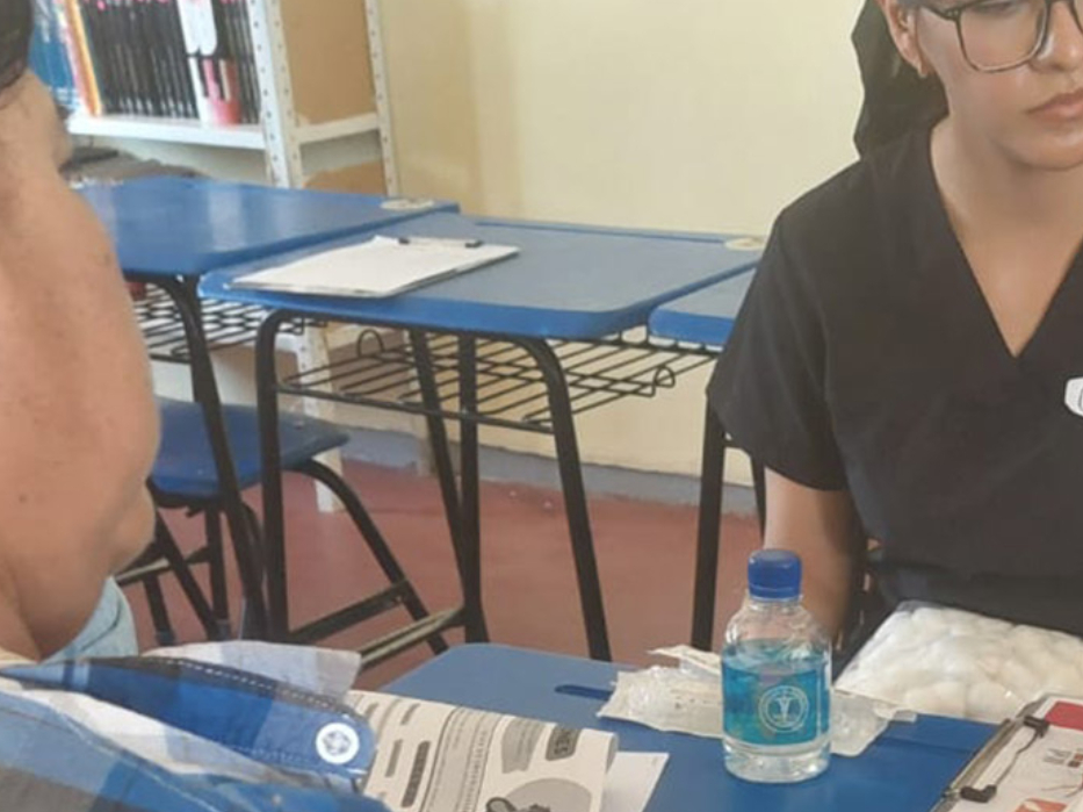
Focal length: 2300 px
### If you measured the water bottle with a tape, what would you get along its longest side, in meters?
0.12

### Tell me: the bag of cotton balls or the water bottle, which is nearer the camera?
water bottle

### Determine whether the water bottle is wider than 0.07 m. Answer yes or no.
No

